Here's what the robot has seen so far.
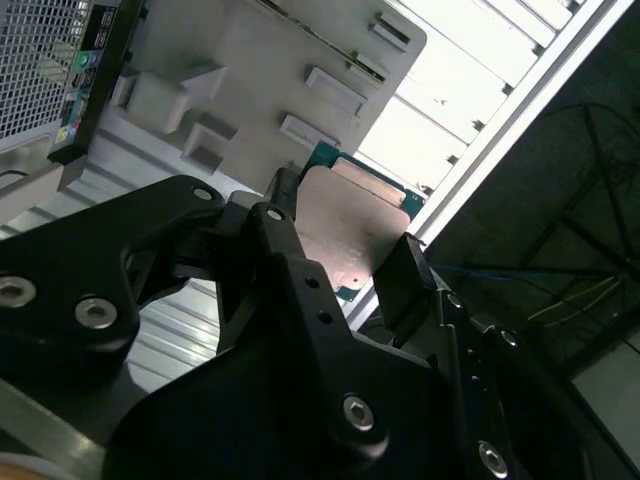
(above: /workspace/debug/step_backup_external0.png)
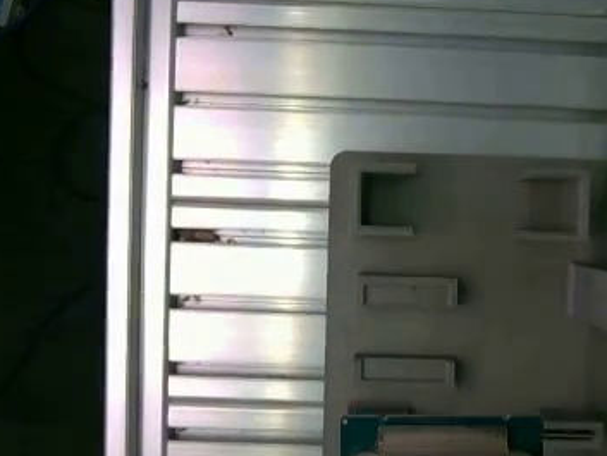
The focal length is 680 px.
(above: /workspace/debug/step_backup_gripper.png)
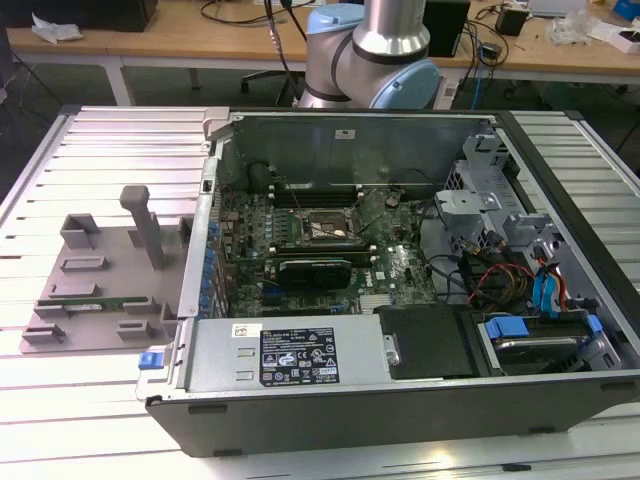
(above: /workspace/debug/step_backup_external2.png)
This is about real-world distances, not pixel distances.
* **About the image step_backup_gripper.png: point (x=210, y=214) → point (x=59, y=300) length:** 0.95m.
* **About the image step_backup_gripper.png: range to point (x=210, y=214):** 0.41m.
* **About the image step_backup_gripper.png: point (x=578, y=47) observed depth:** 0.38m.
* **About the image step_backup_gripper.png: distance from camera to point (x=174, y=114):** 0.41m.
